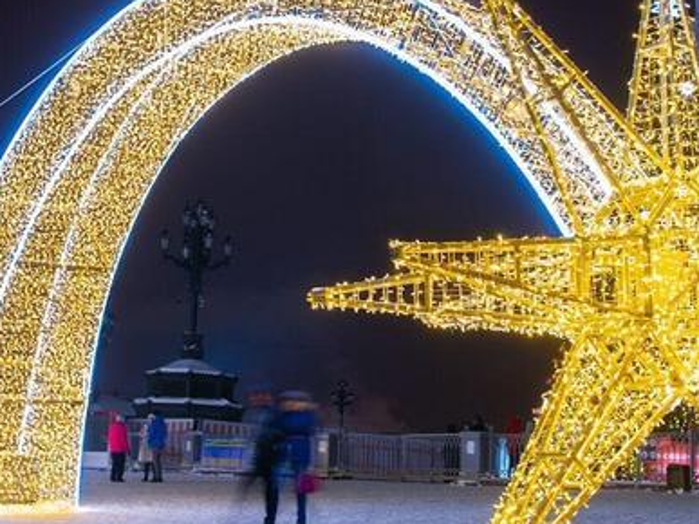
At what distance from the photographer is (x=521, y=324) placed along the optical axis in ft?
28.8

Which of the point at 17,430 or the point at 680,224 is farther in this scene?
the point at 17,430

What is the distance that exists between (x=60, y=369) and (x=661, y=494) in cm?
1266

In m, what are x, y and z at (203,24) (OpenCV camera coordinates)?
(-1.63, -2.64, 13.76)

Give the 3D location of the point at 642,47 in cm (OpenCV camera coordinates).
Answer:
(220, -161, 932)

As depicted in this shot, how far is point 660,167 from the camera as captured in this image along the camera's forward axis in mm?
8039

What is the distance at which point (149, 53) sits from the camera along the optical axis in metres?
14.2

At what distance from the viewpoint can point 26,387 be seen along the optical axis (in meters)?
15.1

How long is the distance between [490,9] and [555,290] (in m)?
1.94

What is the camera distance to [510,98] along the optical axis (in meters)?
10.9

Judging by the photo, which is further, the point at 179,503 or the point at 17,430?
the point at 179,503

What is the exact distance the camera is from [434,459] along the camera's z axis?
29076 mm

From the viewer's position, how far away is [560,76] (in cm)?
845

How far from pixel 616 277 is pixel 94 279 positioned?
867 cm

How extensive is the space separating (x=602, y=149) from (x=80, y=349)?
862 cm

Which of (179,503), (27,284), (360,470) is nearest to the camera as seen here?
(27,284)

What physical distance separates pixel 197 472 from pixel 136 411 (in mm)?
5723

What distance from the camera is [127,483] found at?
23989 millimetres

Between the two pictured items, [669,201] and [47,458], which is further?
[47,458]

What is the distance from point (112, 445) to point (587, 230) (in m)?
16.1

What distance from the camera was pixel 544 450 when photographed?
27.5 ft

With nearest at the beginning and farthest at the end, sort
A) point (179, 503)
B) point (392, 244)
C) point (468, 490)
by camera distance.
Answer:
point (392, 244), point (179, 503), point (468, 490)

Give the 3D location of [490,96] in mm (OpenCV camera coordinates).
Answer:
(1251, -1469, 11027)
